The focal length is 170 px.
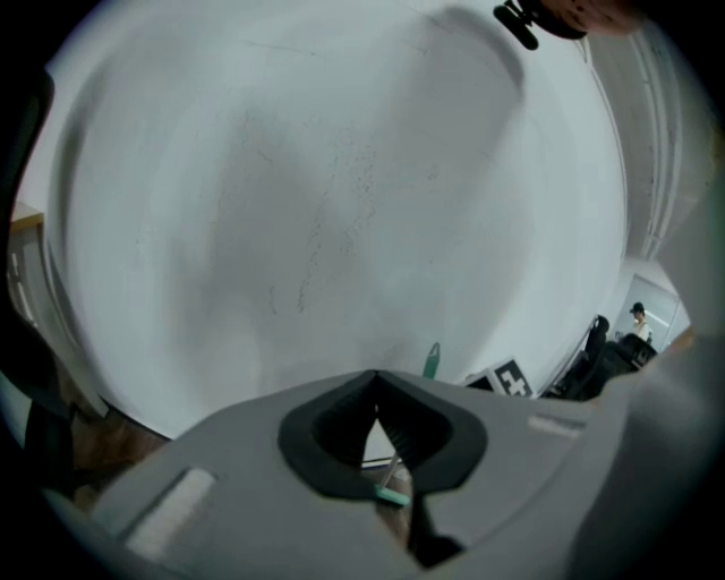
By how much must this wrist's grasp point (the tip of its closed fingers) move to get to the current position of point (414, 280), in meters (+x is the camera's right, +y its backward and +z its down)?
(0.047, -0.096, -0.062)

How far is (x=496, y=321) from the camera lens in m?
0.28

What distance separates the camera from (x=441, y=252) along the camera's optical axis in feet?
0.65

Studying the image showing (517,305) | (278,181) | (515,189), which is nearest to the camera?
(278,181)

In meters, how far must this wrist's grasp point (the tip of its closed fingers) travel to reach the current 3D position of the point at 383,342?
0.13

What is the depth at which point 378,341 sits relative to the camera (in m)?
0.23

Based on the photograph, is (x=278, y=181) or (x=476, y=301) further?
(x=476, y=301)

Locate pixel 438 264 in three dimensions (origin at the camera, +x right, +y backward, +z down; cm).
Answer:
(8.8, -20.6, -2.9)

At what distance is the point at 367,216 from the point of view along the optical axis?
16.4cm

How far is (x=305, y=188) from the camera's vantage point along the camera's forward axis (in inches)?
5.51

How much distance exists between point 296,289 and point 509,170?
326mm

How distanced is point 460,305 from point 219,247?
0.32 m

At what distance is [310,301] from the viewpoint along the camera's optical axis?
0.609ft

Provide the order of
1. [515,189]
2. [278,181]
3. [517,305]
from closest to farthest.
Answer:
[278,181] < [515,189] < [517,305]

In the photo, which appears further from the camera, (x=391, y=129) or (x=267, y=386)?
(x=267, y=386)

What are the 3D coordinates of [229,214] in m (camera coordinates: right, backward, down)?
(-0.134, -0.129, -0.070)

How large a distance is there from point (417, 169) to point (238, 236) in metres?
0.19

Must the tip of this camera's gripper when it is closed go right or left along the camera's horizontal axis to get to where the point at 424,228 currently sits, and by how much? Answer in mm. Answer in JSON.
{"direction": "right", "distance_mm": 54}

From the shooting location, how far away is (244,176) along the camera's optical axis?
120mm

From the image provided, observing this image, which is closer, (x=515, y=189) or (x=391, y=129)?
(x=391, y=129)

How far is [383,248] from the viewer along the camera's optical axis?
181 millimetres

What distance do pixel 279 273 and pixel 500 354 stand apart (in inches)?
18.66

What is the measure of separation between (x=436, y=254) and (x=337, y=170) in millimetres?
145

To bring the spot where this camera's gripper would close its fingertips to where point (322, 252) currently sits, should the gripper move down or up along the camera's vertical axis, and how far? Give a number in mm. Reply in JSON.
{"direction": "up", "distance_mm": 89}

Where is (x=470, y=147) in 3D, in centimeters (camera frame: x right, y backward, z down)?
(12.2, -15.3, -16.8)

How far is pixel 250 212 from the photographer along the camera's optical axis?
135 millimetres

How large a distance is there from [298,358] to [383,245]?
0.18m
